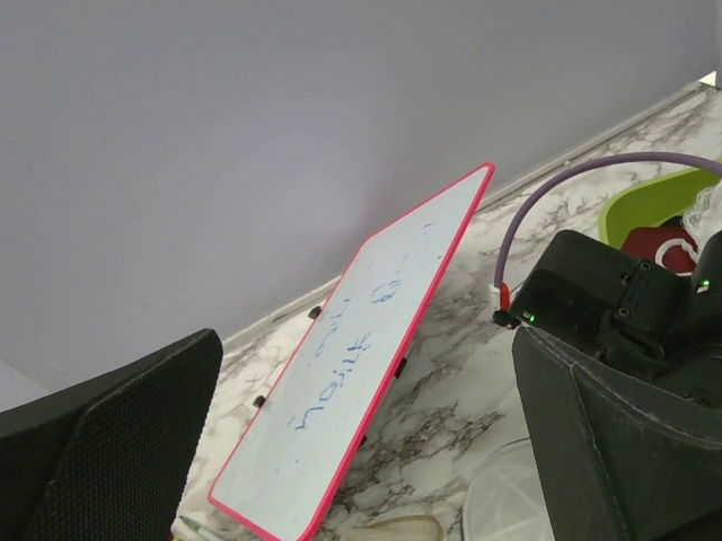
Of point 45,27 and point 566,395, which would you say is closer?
point 566,395

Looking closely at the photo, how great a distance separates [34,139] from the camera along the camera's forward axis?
0.597m

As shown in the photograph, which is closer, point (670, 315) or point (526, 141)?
point (670, 315)

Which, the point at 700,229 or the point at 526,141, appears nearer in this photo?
the point at 700,229

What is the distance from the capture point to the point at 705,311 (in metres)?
0.219

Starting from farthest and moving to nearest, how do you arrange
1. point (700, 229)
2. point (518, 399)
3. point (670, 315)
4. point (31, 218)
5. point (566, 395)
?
point (31, 218), point (518, 399), point (700, 229), point (670, 315), point (566, 395)

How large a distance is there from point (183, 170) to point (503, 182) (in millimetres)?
485

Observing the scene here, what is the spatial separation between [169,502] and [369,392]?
0.955 feet

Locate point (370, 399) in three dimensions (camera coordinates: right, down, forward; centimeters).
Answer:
(0.8, 10.3, 38.8)

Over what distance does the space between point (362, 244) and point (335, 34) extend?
11.53 inches

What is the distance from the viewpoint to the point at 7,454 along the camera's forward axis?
68 millimetres

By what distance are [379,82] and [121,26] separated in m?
0.308

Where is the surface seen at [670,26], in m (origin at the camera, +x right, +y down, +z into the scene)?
(0.472, -0.372, 0.715)

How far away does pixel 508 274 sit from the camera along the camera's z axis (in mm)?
649

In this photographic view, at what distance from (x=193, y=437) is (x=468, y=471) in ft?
1.369

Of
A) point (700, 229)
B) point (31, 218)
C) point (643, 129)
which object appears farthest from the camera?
point (643, 129)

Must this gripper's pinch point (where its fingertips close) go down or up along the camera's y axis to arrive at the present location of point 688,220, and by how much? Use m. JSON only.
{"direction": "up", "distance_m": 0.068}

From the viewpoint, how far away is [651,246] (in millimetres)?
473

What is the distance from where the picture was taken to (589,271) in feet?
0.888

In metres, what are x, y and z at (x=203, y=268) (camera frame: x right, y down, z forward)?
(-0.233, -0.002, 0.744)

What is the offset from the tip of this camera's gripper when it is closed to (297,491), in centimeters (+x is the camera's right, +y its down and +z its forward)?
(-5.2, 15.5, 23.8)

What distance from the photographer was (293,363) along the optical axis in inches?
25.24

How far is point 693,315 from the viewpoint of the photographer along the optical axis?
0.225 meters

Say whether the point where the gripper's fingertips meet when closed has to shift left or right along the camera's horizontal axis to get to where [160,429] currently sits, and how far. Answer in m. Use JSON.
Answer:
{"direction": "left", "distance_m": 0.047}

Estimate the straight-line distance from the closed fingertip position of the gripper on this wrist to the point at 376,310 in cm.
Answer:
36.8

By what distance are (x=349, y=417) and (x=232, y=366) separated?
41.0 centimetres

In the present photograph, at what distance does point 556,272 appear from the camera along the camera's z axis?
272 millimetres
